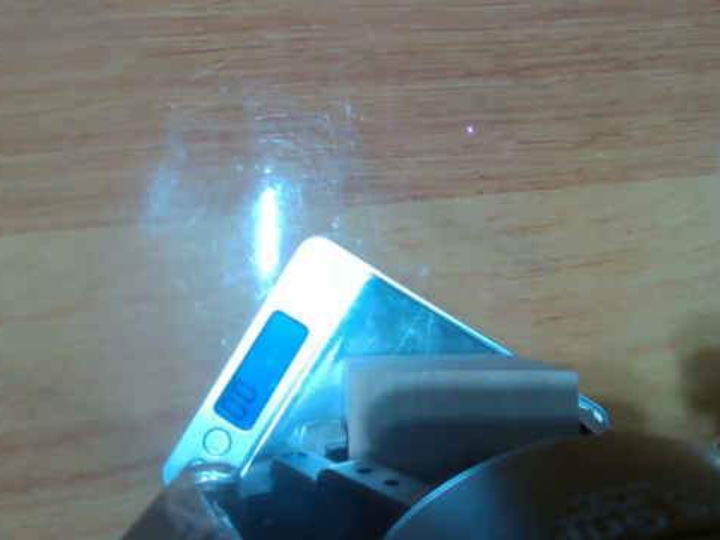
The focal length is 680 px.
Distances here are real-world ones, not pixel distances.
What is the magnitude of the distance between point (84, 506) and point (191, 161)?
5.33 inches

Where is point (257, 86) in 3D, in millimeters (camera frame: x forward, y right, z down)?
(262, -40, -71)

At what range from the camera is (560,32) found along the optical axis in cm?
26.8

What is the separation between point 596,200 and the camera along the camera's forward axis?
0.264m

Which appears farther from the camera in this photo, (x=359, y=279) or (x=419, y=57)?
(x=419, y=57)

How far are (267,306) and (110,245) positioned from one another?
6.6 cm

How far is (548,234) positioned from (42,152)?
7.72 inches

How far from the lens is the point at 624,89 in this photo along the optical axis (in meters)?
0.267

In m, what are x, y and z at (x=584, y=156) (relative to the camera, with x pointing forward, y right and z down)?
(0.265, 0.085, -0.043)

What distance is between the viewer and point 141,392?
25.2cm

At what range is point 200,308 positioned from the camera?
255mm

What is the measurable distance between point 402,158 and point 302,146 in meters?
0.039

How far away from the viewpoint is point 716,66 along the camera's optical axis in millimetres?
269

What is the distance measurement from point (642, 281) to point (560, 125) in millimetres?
67

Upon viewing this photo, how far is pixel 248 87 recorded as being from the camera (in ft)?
0.859

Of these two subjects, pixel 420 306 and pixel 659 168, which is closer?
pixel 420 306

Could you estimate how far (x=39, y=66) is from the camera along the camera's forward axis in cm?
26.0

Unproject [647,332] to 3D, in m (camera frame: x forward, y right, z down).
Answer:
(0.261, 0.107, 0.023)

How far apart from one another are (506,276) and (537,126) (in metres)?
0.059

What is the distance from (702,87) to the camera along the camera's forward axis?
0.269 meters
